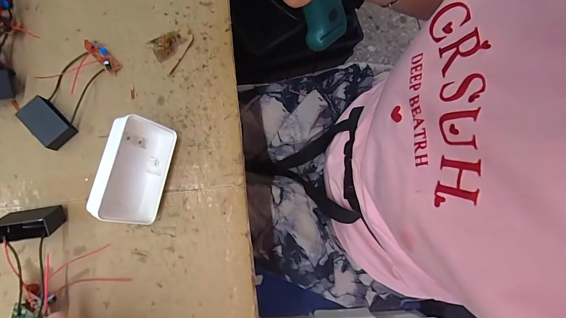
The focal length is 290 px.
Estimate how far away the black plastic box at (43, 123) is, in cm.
28.6
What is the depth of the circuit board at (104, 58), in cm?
30.7
